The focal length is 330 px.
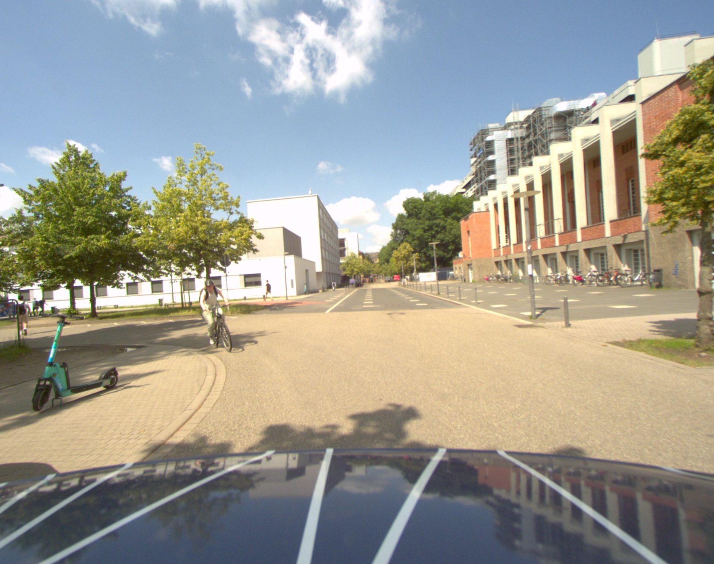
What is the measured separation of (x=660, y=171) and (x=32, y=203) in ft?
72.7

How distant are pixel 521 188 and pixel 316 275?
28.3m

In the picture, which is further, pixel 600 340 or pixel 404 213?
pixel 404 213

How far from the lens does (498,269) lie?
43440 millimetres

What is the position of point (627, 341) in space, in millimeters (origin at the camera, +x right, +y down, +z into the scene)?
(5483, 1220, 7327)

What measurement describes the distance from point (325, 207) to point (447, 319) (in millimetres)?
55539

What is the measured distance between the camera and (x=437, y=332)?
933 centimetres

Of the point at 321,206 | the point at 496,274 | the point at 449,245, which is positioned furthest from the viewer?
the point at 449,245

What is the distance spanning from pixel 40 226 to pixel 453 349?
75.3ft

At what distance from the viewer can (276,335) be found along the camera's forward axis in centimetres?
998

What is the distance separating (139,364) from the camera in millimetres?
7101

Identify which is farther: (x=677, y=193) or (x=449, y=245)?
(x=449, y=245)

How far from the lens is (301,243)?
48088 mm

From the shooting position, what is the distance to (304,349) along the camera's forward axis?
26.1 feet

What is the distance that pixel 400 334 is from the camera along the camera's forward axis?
30.5 ft

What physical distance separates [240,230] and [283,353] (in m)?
10.7

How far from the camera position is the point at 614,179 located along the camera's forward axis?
1018 inches

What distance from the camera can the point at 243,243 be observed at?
52.2 feet

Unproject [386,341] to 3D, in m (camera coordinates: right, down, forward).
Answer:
(0.70, 1.49, 8.48)

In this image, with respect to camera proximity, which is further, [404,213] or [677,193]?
[404,213]

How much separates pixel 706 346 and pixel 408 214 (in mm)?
76376

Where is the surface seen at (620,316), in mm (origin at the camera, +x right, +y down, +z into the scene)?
(7436, 997, 10182)

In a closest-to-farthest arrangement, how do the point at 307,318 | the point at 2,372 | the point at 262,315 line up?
the point at 2,372 → the point at 307,318 → the point at 262,315
